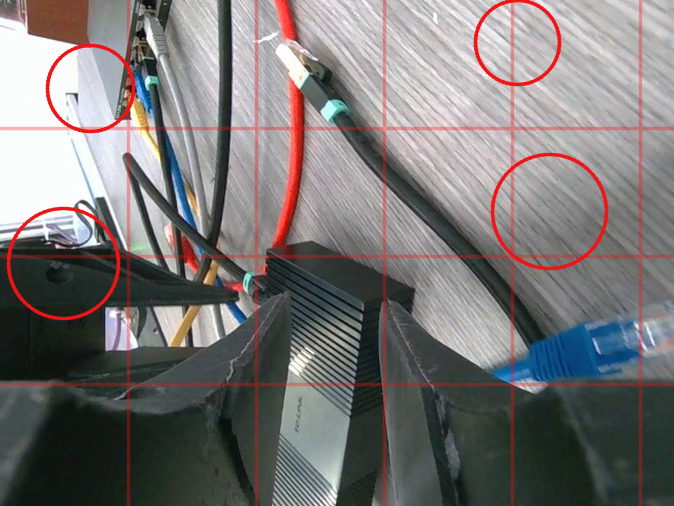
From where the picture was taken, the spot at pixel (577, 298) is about 0.13 m away.
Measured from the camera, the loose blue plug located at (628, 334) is 0.12 m away.
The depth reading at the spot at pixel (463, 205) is 0.16 m.
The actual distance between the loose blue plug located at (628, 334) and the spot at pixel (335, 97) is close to 0.14 m.
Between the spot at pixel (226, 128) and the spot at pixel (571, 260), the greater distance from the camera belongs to the spot at pixel (226, 128).
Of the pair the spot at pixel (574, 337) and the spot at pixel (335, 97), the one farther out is the spot at pixel (335, 97).
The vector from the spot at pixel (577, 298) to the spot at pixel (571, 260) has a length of 0.01 m.
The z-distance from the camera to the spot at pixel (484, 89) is 0.14 m.
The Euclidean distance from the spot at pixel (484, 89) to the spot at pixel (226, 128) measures 0.15 m.
